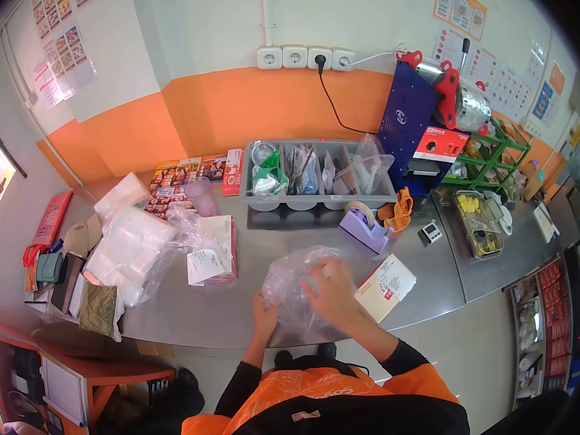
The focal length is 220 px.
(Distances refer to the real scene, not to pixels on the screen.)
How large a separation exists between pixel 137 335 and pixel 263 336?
0.507 m

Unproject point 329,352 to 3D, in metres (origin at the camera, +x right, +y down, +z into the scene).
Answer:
(0.245, 0.798, 1.143)

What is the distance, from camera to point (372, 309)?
1.681 ft

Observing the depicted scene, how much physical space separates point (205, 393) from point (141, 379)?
45.2 centimetres

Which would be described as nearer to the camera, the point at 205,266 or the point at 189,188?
the point at 205,266

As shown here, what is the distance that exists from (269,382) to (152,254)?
1.764 ft

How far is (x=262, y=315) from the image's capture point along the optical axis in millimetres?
459

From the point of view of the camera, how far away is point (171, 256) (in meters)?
0.640

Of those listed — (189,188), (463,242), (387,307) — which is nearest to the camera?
(387,307)

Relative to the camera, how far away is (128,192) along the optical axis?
71.6 cm

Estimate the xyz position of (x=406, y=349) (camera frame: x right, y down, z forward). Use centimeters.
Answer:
(23.9, 25.9, 34.7)

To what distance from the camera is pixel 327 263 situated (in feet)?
1.276

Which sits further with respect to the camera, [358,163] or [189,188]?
[358,163]

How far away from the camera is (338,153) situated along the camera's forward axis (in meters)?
0.821

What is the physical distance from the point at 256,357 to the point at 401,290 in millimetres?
407

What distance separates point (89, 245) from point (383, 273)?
41.58 inches

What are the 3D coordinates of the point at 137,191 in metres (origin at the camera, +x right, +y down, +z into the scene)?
(-0.589, -0.108, 0.723)

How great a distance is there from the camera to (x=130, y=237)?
2.093 ft

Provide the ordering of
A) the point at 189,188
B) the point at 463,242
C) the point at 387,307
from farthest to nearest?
the point at 463,242 > the point at 189,188 > the point at 387,307

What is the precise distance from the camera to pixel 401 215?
2.335 feet

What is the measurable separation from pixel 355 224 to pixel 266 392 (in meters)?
0.513

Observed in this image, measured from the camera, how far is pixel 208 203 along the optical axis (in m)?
0.665
